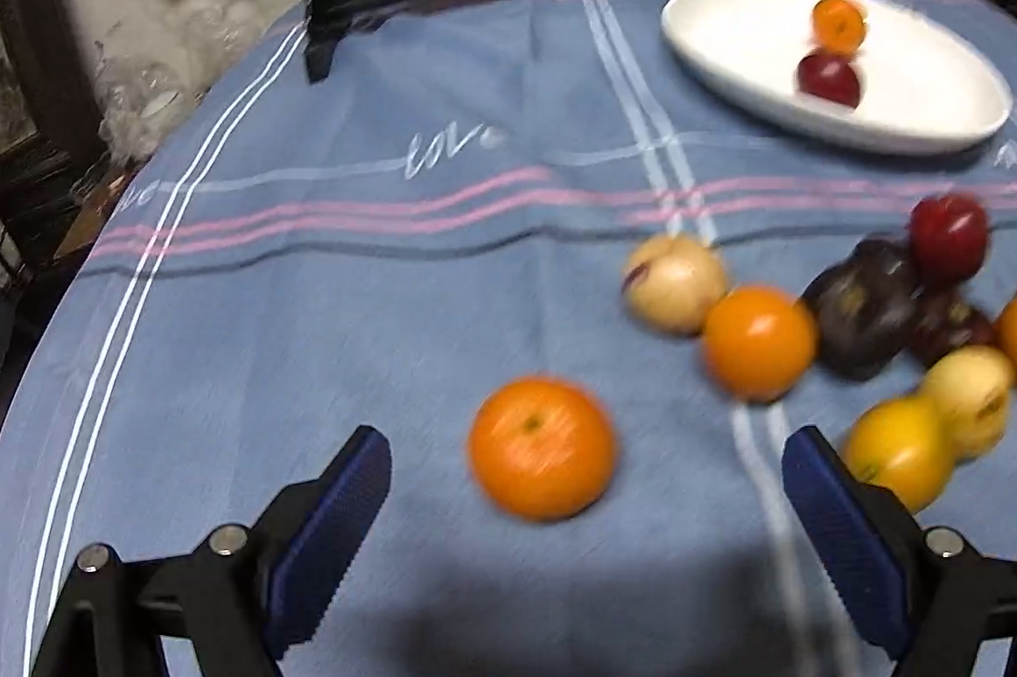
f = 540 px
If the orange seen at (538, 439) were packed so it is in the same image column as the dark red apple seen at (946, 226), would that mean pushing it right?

Yes

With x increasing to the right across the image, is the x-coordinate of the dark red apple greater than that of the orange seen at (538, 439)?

Yes

